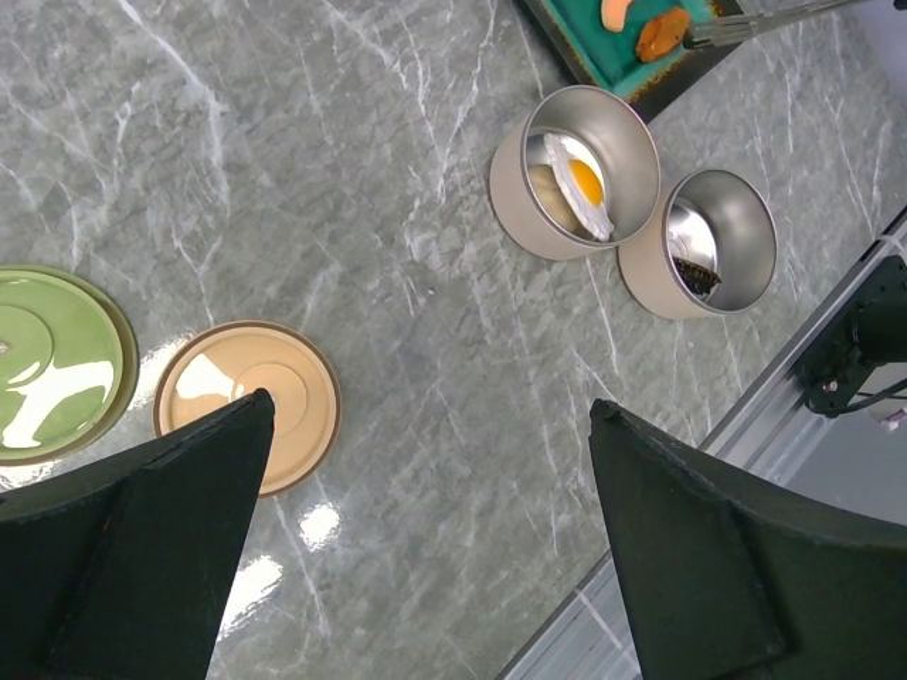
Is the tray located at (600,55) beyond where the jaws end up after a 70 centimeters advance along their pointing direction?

no

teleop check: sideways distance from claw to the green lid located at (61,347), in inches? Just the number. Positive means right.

-8.7

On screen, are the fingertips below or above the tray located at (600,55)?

below

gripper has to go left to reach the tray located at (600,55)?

no

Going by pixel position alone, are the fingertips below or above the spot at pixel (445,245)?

below

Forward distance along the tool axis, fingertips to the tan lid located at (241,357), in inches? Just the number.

5.3

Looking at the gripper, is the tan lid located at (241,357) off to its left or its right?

left

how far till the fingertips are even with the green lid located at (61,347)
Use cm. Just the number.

11.5

